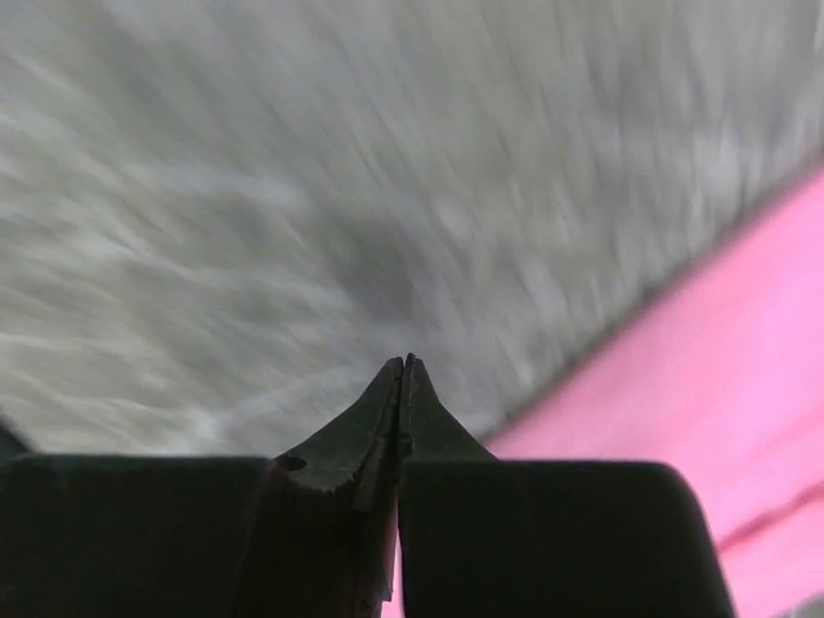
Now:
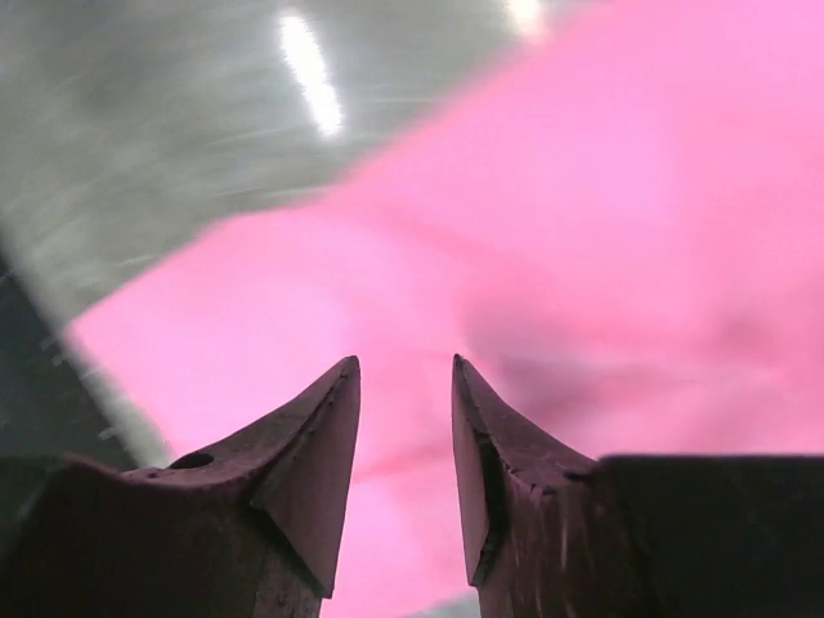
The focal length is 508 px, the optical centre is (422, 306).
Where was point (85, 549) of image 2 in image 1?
on the gripper
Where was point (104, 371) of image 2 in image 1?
out of view
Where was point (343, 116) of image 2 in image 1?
out of view
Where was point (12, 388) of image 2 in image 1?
out of view
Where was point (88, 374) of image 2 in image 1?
out of view
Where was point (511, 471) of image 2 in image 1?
on the gripper
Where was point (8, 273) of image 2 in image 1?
out of view
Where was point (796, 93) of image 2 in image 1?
out of view
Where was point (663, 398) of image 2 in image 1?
out of view
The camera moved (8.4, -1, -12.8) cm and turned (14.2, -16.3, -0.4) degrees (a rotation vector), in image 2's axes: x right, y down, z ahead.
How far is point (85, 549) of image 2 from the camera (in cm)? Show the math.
Match in image 1: it moves with the camera, so can't triangulate
Estimated depth ≈ 3.7 cm
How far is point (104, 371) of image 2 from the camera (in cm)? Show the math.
Match in image 1: out of view, so can't triangulate
Estimated depth ≈ 28.9 cm
